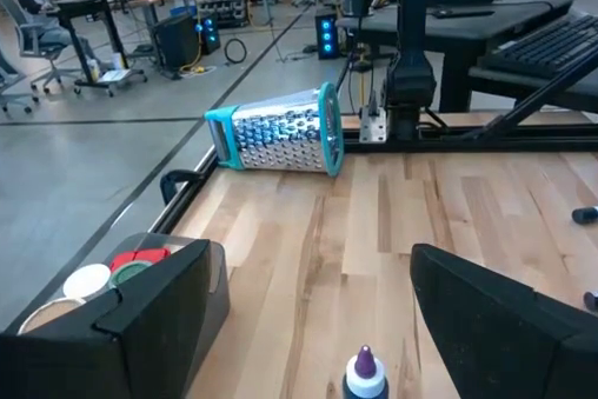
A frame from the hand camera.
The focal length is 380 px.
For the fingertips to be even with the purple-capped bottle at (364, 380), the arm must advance 0.111 meters.
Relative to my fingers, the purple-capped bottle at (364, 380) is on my right.
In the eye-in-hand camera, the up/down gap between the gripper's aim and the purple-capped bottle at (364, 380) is 0.163 meters down.
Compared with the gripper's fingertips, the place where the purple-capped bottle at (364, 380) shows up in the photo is lower.
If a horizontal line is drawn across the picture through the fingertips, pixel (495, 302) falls below it.
